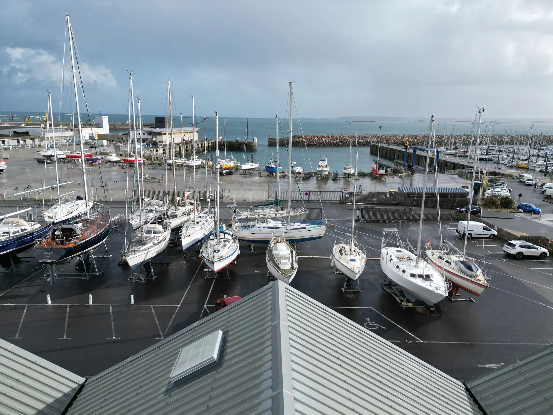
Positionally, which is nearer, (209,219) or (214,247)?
(214,247)

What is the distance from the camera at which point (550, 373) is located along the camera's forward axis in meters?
7.22

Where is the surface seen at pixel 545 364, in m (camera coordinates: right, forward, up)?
(6.01, 7.51, -3.51)

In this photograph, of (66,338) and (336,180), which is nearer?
(66,338)

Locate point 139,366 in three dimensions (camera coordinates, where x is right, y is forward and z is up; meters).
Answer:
(-3.29, 8.07, -3.80)

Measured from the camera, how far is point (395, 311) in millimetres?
17406

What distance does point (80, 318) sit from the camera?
1631 cm

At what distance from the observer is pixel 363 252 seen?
21.8 m

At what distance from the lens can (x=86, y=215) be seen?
78.7 feet

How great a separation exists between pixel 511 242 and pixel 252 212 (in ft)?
64.7

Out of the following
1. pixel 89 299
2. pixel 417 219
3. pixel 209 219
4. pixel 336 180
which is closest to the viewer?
pixel 89 299

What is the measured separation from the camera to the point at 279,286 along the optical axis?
337 inches

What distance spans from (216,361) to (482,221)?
108ft

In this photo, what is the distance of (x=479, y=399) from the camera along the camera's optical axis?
25.5 feet

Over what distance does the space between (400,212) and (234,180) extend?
91.3 feet

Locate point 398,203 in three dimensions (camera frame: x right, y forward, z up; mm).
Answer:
(13832, 38000, 418)

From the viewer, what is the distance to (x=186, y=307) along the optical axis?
17422mm

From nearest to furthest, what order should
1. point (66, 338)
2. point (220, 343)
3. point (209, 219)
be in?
point (220, 343), point (66, 338), point (209, 219)

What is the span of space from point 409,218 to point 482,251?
759 cm

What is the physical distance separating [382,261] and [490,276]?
6.17 meters

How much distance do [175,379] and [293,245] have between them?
18972 millimetres

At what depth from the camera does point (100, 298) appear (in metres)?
18.1
